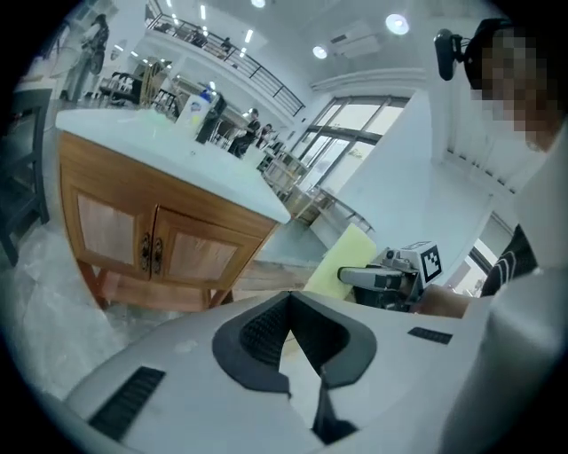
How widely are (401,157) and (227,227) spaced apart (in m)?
2.922

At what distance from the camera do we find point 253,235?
37.7 cm

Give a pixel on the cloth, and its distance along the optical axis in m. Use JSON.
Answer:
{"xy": [342, 262], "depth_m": 0.203}

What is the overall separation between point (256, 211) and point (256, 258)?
0.797 metres

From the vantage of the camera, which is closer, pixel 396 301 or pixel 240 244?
pixel 396 301

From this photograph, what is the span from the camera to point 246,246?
39.3 centimetres

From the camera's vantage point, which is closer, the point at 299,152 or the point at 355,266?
the point at 355,266

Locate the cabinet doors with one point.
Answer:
[156, 248]

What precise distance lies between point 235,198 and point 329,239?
2171 mm

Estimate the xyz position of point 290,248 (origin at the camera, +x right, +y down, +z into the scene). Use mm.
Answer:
(40, 235, 1413)

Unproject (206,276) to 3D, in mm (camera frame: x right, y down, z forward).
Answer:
(-279, 172, 409)

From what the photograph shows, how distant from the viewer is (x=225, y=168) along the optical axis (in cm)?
34.5

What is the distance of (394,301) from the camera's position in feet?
0.579

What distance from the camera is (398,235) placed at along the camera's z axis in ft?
5.385

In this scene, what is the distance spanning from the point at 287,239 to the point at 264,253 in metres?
0.500

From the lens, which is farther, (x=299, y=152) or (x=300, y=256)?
(x=299, y=152)

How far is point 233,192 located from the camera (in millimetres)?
271

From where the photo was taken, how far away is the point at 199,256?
350 millimetres

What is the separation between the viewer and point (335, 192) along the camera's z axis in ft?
9.686
